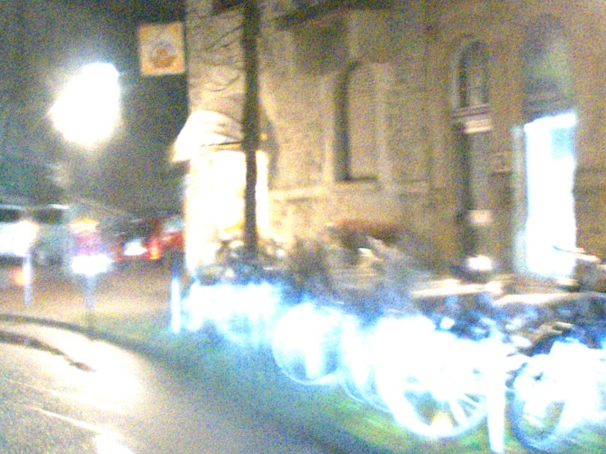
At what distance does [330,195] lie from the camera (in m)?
18.0

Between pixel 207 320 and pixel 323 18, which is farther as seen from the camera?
pixel 323 18

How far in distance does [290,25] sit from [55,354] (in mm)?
7965

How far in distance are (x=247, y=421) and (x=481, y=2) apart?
8.64 meters

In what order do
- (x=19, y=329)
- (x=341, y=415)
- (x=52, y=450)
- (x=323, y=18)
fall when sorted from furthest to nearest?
1. (x=323, y=18)
2. (x=19, y=329)
3. (x=341, y=415)
4. (x=52, y=450)

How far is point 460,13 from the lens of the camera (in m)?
15.3

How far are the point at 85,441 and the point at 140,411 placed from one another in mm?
952

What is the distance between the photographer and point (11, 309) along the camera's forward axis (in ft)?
54.3

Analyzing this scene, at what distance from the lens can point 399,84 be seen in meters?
16.4

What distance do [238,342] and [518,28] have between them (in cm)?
654

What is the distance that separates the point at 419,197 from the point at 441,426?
971cm

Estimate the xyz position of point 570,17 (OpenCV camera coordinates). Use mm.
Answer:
(3440, -2568, 13206)

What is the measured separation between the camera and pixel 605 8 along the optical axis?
12.7 metres

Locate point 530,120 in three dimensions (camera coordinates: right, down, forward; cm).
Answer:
(316, -141, 1426)

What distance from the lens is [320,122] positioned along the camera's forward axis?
59.9 ft

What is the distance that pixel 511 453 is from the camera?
626 cm

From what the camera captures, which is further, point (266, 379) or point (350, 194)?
point (350, 194)

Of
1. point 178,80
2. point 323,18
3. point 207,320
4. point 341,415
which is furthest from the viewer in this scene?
point 178,80

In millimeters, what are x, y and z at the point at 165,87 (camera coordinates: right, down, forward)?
(-2895, -2806, 21542)

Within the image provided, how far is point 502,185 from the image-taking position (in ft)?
47.4

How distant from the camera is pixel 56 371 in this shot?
1042cm

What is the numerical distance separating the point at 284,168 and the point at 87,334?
22.5ft

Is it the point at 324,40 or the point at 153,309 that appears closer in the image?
the point at 153,309
